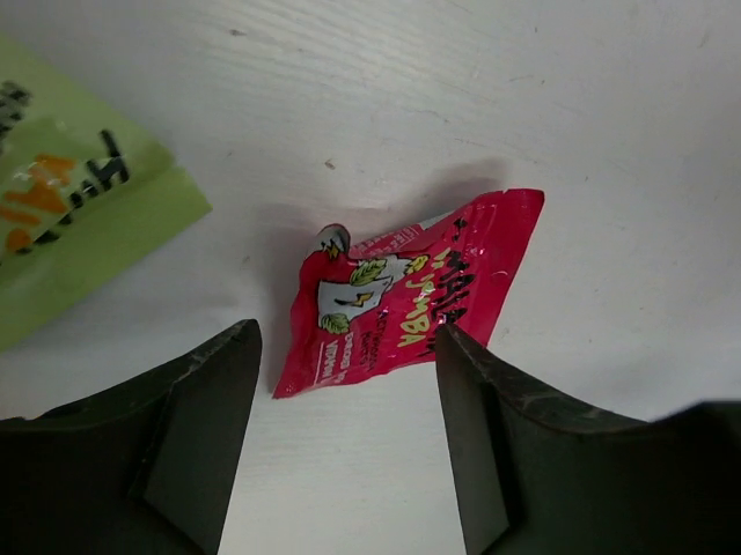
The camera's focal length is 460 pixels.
Question: my fingertips and the green packet, less than 20 centimeters apart? Format: JSON
Answer: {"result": true}

Question: how far forward must the claw go to be level with the chip bag seen at [372, 303]
Answer in centimetres. Format: JSON
Answer: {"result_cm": 1.7}

Question: Which side of the fingers is the chip bag seen at [372, 303] on, and how far over? Answer in centimetres. Format: JSON Count right as positive.
Answer: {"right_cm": 0.9}

